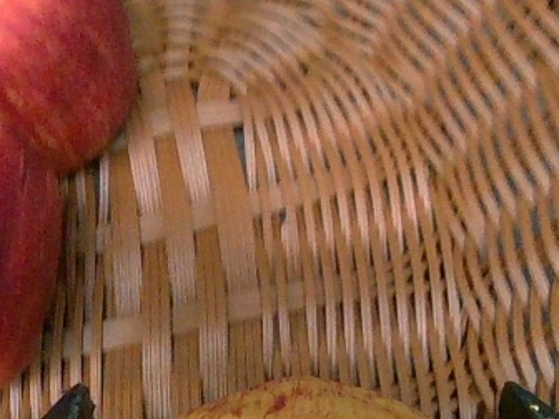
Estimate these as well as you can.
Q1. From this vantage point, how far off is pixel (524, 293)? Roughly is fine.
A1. 175 mm

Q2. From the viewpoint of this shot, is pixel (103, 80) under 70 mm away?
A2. nope

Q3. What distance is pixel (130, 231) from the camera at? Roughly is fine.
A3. 192 mm

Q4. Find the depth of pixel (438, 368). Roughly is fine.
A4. 181 mm

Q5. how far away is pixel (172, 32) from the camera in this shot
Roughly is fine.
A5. 223 mm

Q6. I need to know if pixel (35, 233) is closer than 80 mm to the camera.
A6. nope

